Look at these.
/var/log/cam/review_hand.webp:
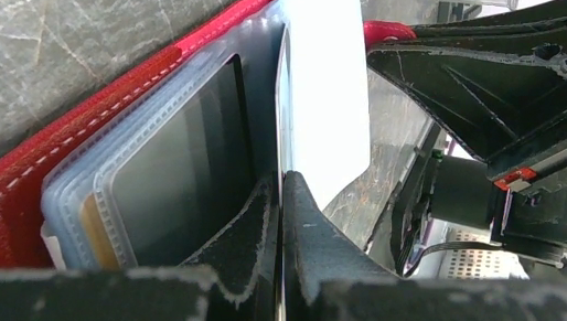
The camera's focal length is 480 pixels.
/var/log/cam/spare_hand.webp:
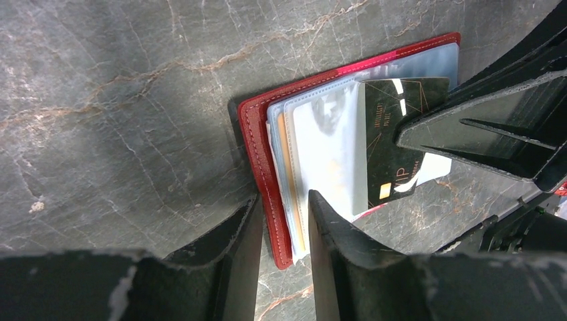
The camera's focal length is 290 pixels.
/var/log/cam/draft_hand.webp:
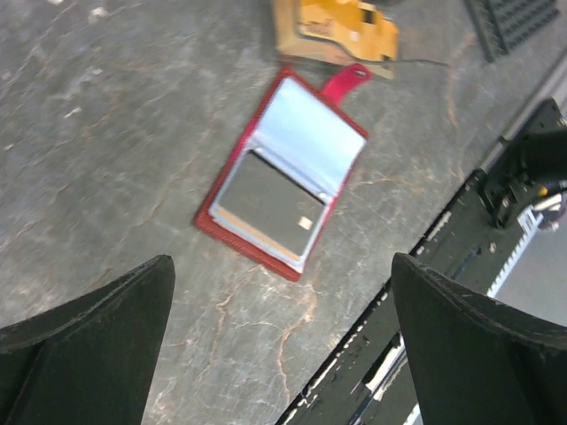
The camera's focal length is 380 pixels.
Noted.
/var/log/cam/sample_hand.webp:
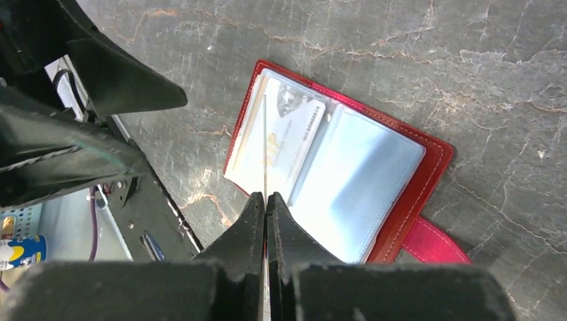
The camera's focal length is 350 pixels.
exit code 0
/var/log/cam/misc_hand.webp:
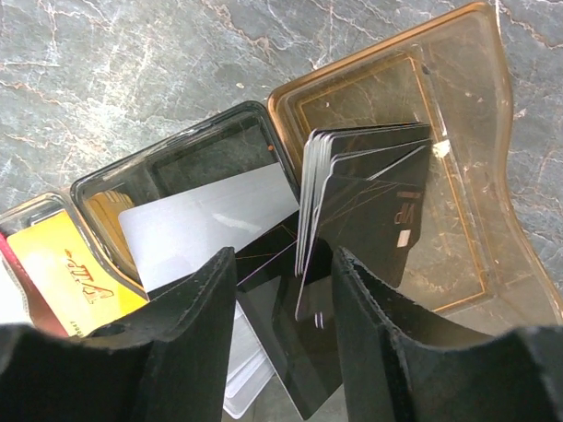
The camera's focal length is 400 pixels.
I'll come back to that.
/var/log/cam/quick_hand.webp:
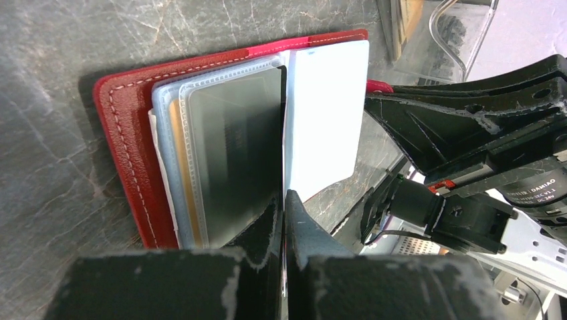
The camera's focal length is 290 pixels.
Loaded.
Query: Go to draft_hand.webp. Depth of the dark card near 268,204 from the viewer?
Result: 0.312 m
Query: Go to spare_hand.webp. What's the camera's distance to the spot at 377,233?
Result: 0.223 m
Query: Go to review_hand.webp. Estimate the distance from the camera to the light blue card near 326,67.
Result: 0.169 m
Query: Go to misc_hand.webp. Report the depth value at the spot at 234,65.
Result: 0.195 m
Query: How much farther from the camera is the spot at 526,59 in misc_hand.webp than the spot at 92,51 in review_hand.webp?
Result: 0.103 m
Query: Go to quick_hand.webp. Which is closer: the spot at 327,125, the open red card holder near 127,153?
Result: the open red card holder near 127,153
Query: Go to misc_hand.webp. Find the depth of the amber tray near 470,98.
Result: 0.197 m
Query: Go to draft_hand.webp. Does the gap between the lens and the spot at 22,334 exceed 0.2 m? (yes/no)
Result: no
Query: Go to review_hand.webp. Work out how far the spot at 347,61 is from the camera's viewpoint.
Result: 0.180 m
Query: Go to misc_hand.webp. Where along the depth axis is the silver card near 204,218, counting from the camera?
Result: 0.179 m
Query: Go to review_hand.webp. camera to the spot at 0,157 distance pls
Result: 0.077 m
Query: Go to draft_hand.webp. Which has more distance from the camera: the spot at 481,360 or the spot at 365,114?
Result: the spot at 365,114
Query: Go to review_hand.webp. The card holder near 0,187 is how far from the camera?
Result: 0.075 m
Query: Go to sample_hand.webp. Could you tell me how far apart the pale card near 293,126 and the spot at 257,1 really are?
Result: 0.116 m
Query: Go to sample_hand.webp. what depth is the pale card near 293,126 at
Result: 0.241 m
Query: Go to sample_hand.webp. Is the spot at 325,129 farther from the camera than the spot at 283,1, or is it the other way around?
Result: the spot at 283,1
